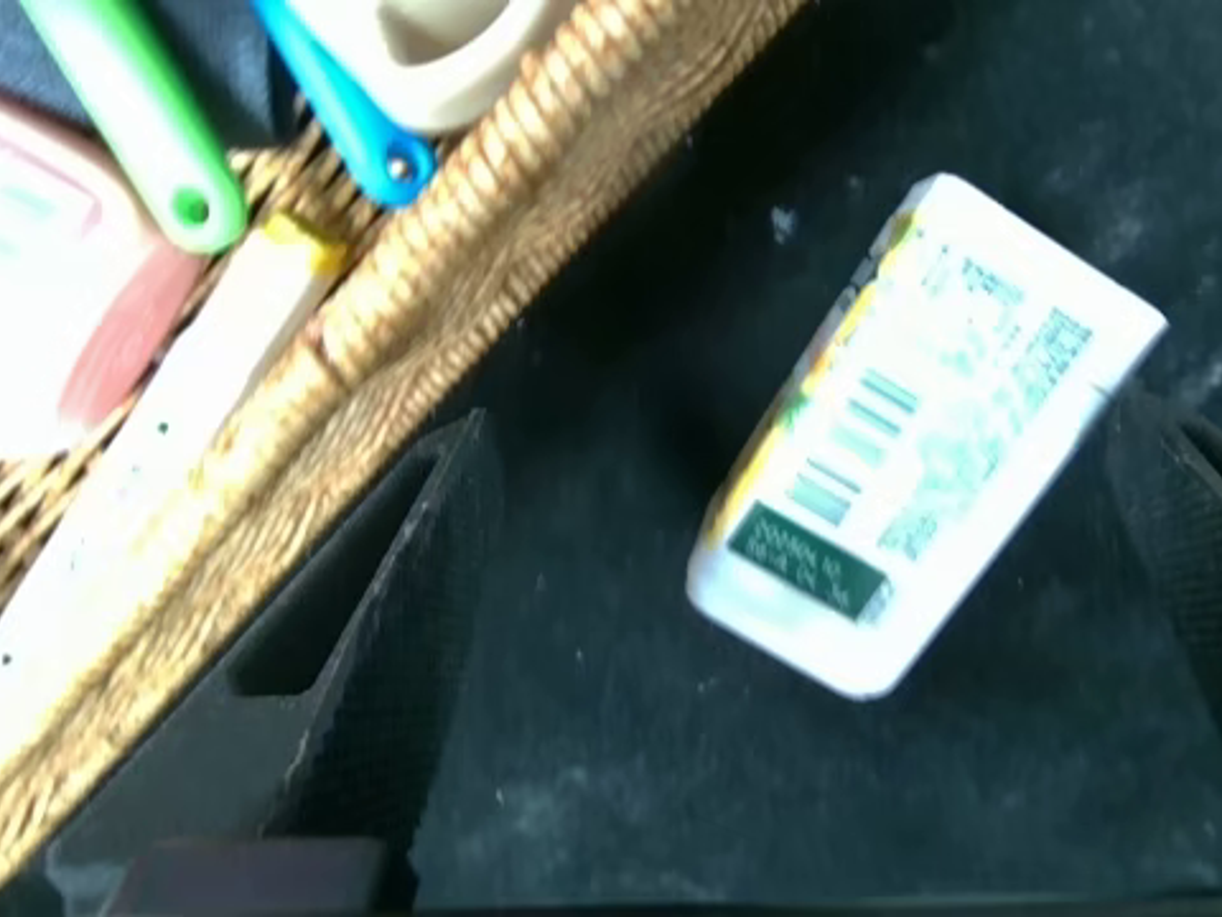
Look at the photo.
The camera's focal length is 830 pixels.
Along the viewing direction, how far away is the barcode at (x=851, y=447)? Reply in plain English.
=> The camera is separated from the barcode at (x=851, y=447) by 12.8 cm.
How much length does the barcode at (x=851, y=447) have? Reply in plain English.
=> The length of the barcode at (x=851, y=447) is about 2.4 cm.
